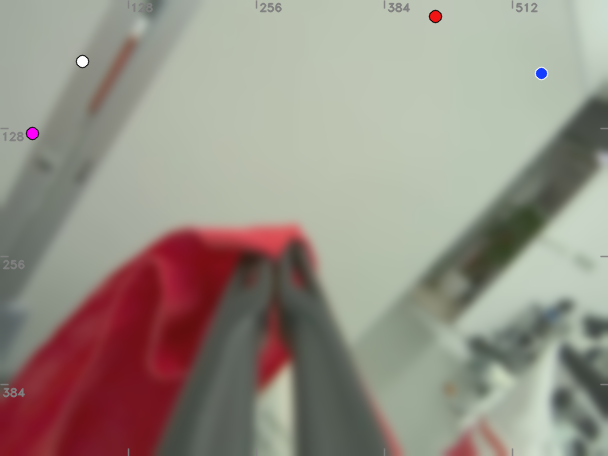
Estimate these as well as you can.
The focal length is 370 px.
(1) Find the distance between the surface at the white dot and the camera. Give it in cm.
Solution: 38.6
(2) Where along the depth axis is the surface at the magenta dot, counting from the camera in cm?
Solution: 39.4
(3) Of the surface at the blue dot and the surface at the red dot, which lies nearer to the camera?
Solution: surface at the red dot
